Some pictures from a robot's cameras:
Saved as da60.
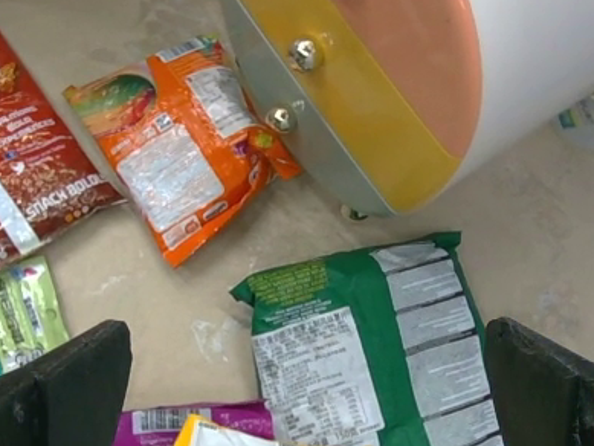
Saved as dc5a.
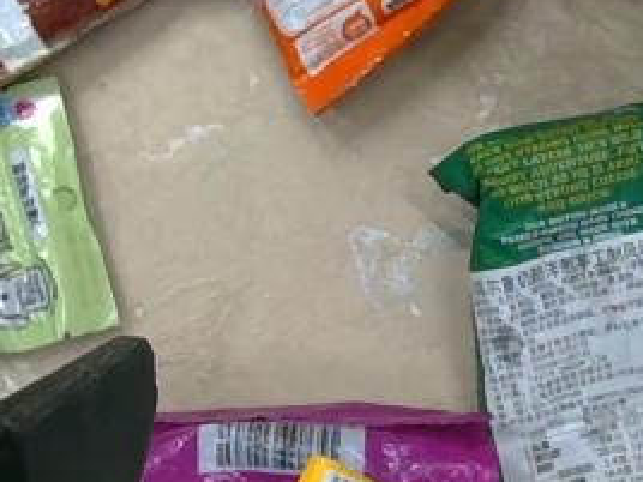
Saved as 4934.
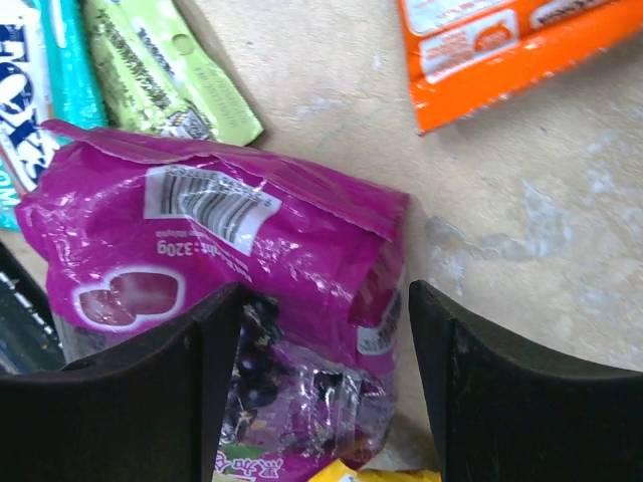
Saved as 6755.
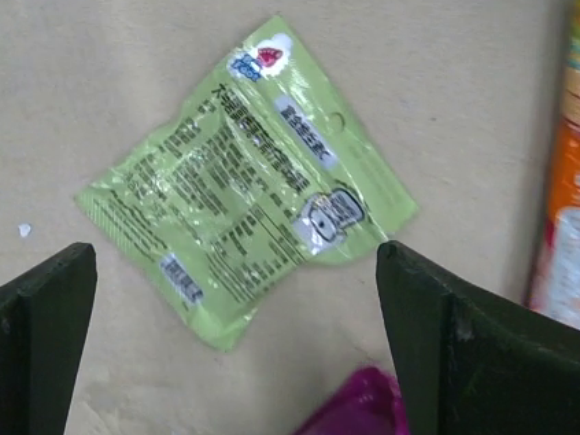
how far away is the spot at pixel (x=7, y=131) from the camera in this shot Approx. 20.3 centimetres.
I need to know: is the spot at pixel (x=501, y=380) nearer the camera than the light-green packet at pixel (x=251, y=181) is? Yep.
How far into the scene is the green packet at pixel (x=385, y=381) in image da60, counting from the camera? Approx. 42.4 centimetres.
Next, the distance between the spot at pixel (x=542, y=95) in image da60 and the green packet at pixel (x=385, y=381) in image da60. Approx. 21.8 centimetres.
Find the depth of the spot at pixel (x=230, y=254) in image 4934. Approx. 13.0 centimetres.
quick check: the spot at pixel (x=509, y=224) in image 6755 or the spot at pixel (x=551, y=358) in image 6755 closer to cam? The spot at pixel (x=551, y=358) in image 6755.
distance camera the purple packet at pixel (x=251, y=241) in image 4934 Approx. 12.2 centimetres.
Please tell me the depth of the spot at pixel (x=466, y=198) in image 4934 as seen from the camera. Approx. 15.6 centimetres.
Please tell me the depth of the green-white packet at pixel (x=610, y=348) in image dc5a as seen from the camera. Approx. 29.6 centimetres.
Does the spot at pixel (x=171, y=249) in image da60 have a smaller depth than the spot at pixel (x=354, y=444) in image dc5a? Nope.
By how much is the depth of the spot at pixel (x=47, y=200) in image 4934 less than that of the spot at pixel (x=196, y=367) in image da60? 29.6 centimetres.
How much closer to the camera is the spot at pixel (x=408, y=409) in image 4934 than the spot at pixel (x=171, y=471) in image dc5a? 6.0 centimetres.
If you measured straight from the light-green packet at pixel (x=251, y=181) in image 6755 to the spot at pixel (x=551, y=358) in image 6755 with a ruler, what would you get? Approx. 13.8 centimetres.
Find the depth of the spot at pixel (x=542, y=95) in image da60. Approx. 33.3 centimetres.
